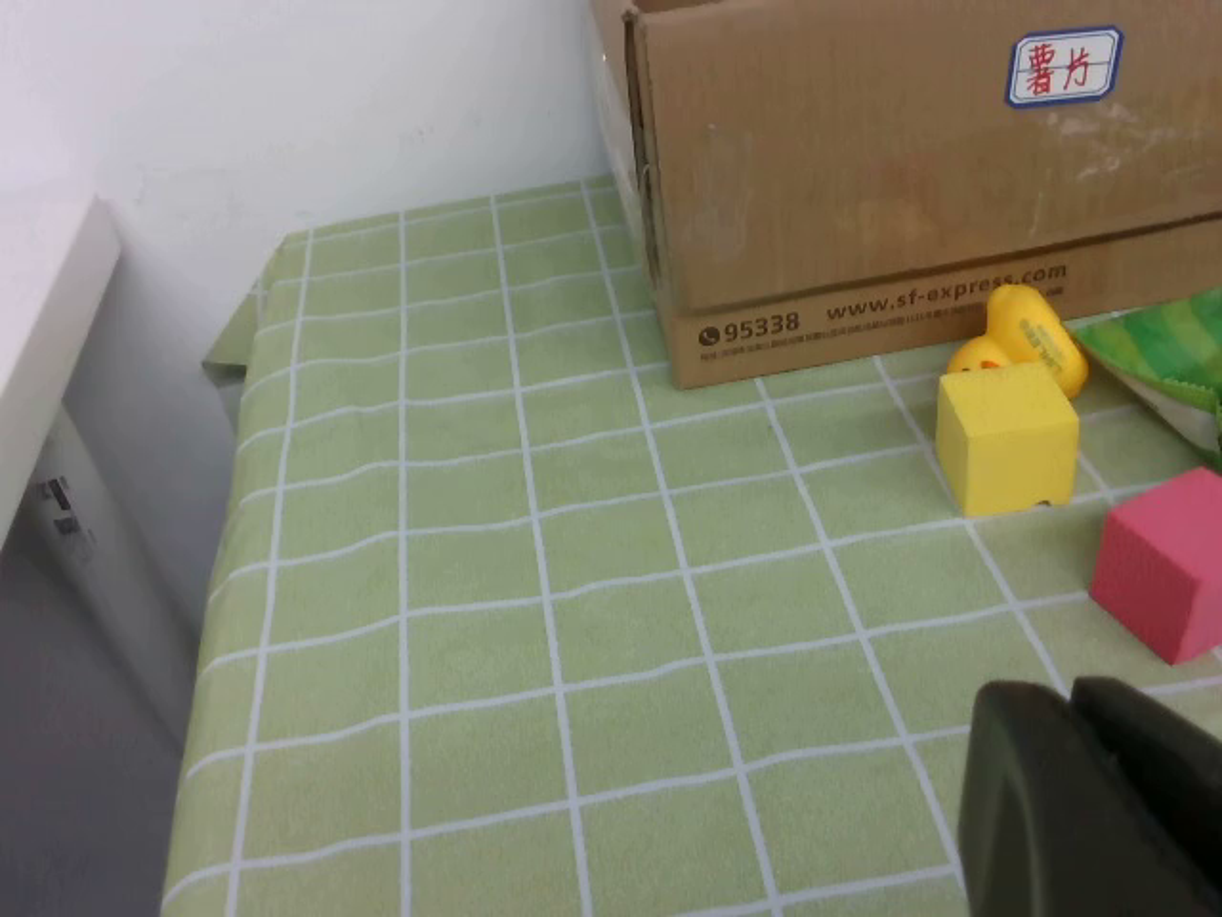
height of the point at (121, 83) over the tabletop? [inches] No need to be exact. 3 inches.
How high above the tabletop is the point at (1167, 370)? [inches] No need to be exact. 1 inch.
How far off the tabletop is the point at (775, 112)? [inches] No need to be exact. 5 inches.
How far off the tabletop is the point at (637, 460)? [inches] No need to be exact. 0 inches.
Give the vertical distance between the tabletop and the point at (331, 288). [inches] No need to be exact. 0 inches.
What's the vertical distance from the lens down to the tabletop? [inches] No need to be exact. 12 inches.
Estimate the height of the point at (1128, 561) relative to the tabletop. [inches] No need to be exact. 1 inch.
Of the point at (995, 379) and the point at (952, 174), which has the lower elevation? The point at (995, 379).
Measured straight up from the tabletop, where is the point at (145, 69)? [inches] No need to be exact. 4 inches.
